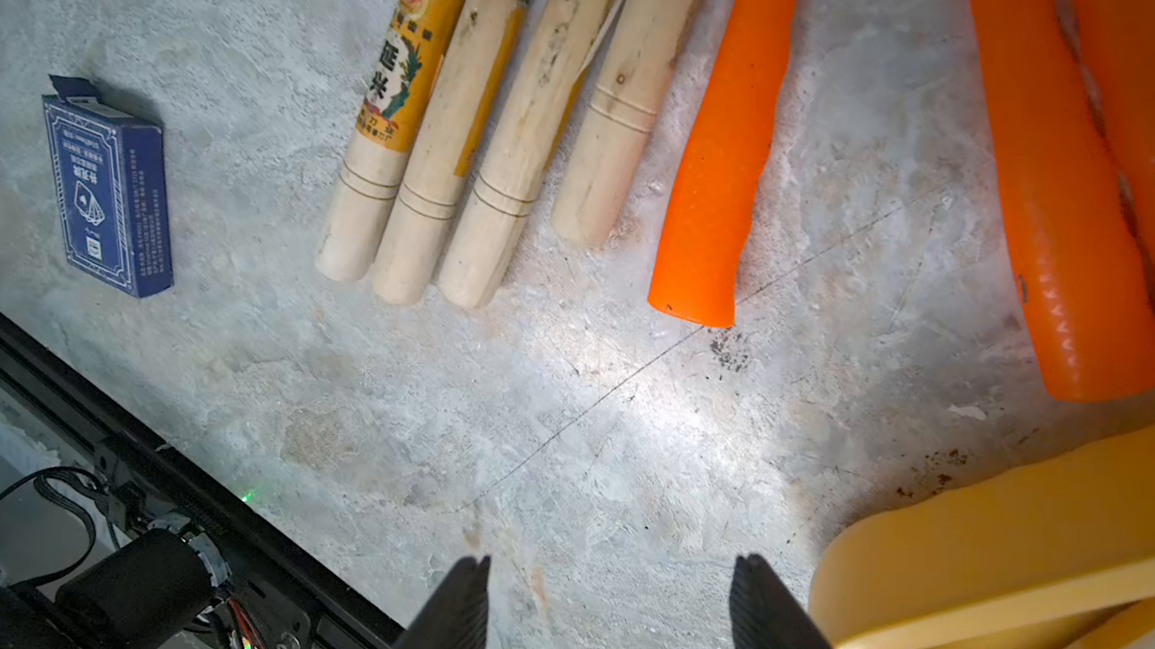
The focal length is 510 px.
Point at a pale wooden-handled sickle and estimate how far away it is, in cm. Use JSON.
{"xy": [649, 40], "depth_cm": 16.0}
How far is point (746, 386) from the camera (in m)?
0.203
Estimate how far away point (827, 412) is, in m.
0.195
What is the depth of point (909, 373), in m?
0.182
